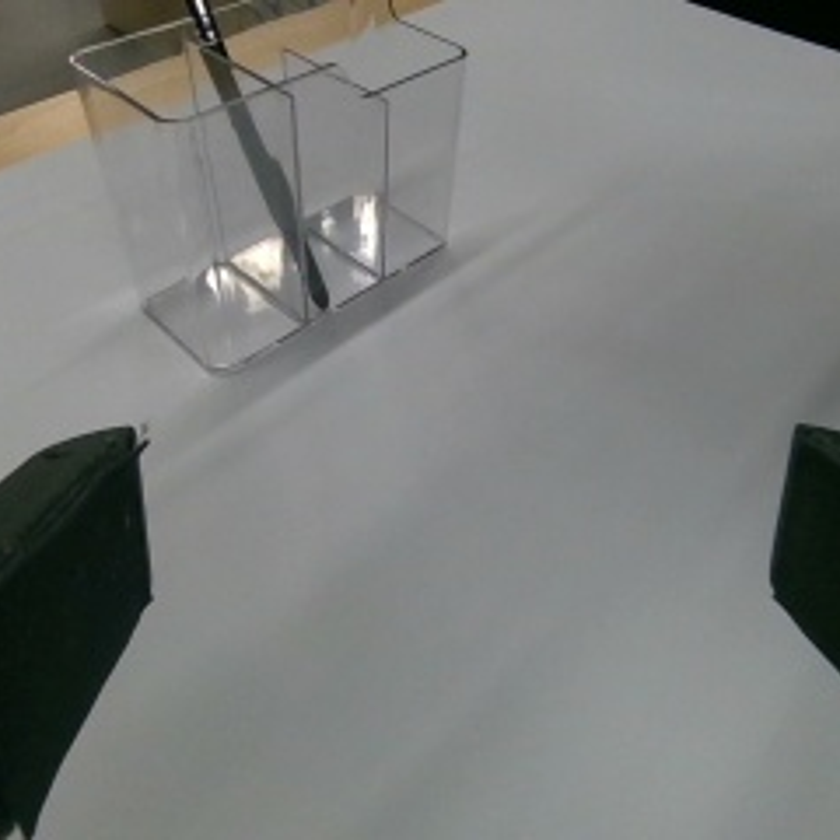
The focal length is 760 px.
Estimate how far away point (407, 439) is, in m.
0.267
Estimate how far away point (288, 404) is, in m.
0.277
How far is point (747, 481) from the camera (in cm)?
25.7
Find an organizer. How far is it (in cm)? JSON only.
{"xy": [274, 148], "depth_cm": 23.9}
